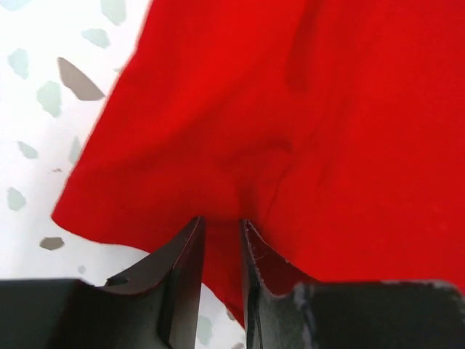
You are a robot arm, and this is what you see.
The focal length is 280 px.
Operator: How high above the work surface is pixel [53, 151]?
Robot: 0.0 centimeters
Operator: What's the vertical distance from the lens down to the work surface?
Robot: 15.3 centimeters
